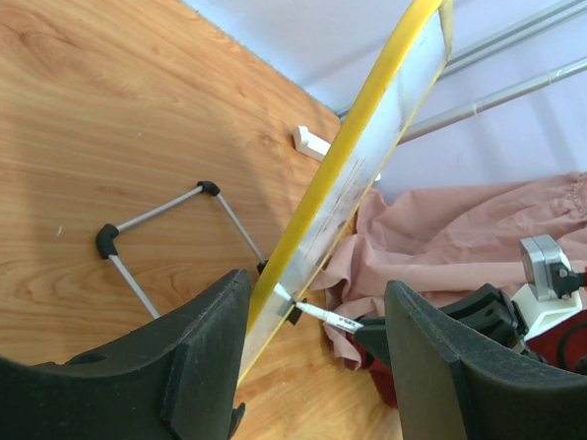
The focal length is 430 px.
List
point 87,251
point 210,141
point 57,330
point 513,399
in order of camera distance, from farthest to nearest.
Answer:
point 210,141
point 87,251
point 57,330
point 513,399

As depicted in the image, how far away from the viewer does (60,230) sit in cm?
27.3

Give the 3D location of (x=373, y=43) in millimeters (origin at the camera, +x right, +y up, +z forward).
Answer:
(141, 307, 740)

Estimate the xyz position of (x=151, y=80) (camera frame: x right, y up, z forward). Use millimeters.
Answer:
(-131, 130, 404)

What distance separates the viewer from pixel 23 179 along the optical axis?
26.3 cm

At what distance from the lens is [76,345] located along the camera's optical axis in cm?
25.5

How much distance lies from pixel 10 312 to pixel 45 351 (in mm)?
28

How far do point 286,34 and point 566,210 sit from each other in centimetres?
49.3

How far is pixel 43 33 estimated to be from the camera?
0.316m

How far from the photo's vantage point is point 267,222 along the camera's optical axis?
1.647 ft

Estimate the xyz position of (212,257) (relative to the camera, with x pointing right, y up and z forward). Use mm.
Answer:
(-73, -34, 392)

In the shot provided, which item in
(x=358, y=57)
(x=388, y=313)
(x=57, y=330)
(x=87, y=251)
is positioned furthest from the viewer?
(x=358, y=57)

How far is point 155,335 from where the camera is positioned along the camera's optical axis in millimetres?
89

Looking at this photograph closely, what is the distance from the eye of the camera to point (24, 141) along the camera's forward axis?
0.896 feet

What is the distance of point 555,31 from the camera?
2.566 ft

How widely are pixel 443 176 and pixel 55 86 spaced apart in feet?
2.426

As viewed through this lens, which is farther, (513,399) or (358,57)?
(358,57)

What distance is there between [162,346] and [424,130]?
2.327ft

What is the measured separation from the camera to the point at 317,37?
0.686 meters

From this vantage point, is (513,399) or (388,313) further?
(388,313)

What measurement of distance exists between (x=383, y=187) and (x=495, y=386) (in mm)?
900

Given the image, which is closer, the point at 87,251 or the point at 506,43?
the point at 87,251

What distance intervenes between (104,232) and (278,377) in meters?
0.219
